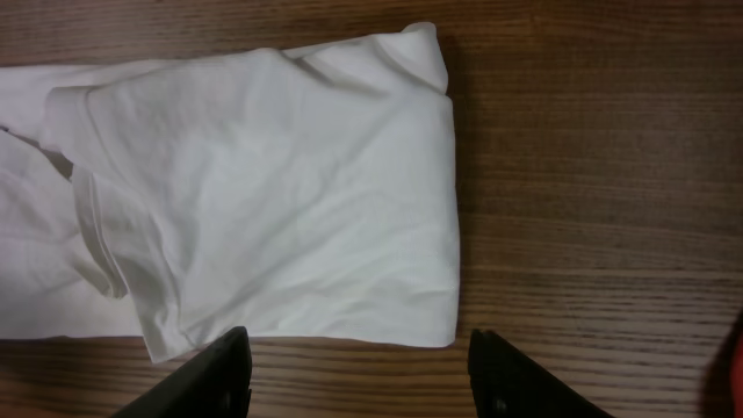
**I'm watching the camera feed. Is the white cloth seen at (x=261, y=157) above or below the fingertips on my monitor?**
In the image, the white cloth seen at (x=261, y=157) is above the fingertips.

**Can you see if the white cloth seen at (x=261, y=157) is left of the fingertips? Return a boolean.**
True

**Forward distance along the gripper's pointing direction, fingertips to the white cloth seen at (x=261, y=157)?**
Estimated 13.1 cm.

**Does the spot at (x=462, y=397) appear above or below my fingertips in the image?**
In the image, the spot at (x=462, y=397) is below the fingertips.

